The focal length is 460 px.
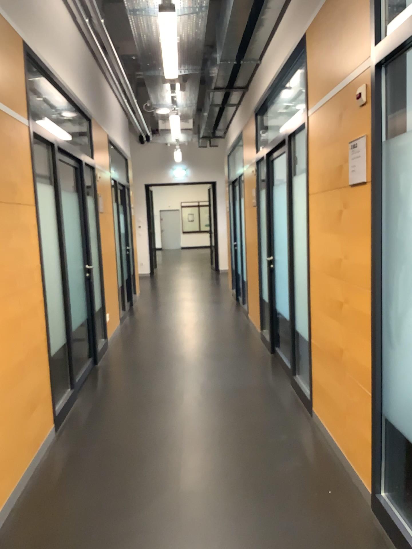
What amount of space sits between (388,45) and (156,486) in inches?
93.4

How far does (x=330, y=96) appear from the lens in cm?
252

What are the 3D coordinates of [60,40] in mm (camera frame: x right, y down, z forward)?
(-1155, -1827, 3633)

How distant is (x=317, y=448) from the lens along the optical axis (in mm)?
2812

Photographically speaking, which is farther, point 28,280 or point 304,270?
point 304,270

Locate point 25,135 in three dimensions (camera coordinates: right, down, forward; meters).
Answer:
(-1.04, -0.79, 2.65)

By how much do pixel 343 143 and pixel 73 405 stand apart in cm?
276

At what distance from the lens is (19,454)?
8.18 feet

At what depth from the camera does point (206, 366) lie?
176 inches

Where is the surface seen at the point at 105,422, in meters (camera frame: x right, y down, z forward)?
(-0.73, 1.08, 3.33)

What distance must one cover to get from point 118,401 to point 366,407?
2143mm

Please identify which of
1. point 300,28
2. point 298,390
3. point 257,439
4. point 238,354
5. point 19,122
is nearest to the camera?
point 19,122

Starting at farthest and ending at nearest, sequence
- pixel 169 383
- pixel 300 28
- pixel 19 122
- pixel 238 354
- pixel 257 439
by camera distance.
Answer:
pixel 238 354, pixel 169 383, pixel 300 28, pixel 257 439, pixel 19 122

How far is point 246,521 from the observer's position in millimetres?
2191

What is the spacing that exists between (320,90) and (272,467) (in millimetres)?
2208

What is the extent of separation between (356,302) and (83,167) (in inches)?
128

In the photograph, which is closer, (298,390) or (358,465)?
(358,465)

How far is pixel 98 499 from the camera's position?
2.40 m

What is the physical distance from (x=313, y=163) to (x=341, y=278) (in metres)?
0.84

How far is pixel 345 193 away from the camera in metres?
2.36

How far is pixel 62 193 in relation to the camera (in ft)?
12.9

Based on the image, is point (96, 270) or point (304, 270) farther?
point (96, 270)

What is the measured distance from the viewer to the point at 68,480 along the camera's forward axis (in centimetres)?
259
